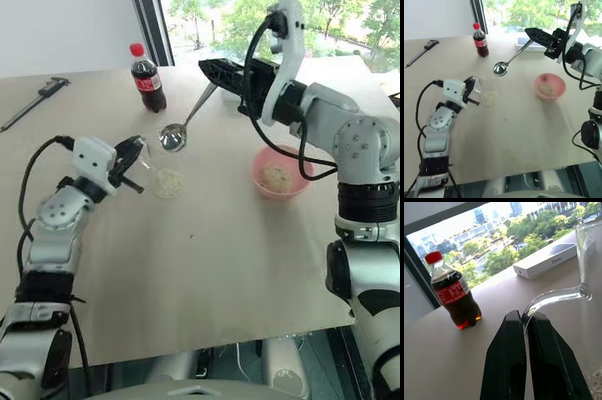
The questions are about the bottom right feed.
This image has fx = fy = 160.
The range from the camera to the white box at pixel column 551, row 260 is 40.9 centimetres.
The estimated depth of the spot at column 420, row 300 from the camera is 66.6 centimetres.
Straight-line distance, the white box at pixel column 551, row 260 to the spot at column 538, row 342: 37.9 centimetres.
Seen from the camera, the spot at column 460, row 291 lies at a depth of 28.6 centimetres.
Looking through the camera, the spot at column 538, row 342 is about 6.6 centimetres away.
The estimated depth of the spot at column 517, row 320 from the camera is 7.9 centimetres.
